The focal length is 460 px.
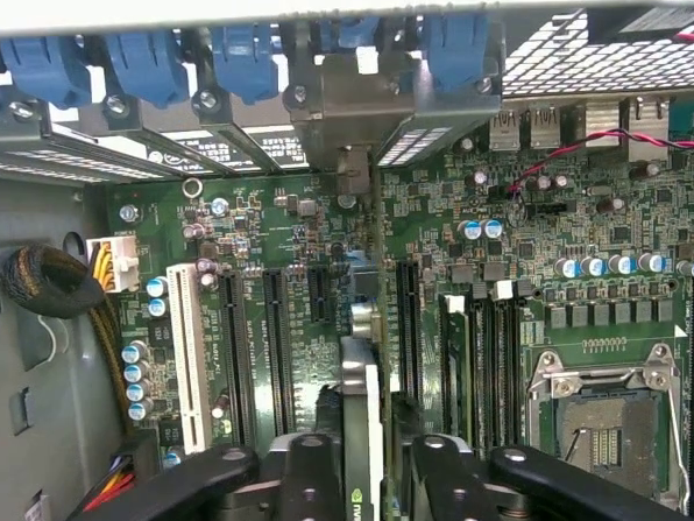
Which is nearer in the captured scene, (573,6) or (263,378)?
(573,6)

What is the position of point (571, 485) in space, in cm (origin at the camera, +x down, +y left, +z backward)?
(4.2, -4.2, -8.4)

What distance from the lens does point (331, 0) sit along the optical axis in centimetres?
6.1

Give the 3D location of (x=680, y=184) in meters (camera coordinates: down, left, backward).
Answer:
(-0.036, -0.158, -0.217)

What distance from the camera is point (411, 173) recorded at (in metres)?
0.21

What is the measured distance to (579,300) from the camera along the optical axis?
0.22m

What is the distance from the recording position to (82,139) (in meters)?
0.11

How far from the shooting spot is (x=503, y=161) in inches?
8.30

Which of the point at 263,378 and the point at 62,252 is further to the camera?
the point at 263,378

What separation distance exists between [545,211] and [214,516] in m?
0.19

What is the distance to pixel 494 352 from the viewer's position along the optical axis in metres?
0.22

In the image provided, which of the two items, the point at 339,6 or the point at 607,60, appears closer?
the point at 339,6

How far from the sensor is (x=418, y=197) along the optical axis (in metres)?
0.21

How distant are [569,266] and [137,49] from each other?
0.20 m

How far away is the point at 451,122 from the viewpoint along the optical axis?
0.11m

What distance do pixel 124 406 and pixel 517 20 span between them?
21.9 cm

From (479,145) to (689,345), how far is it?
145mm

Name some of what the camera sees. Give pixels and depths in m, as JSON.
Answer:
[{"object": "gpu", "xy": [362, 388], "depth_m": 0.128}, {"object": "silvery bracket", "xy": [349, 132], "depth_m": 0.118}, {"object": "green motherboard", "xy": [530, 212], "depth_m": 0.211}, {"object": "open CPU socket", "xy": [600, 413], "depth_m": 0.224}]
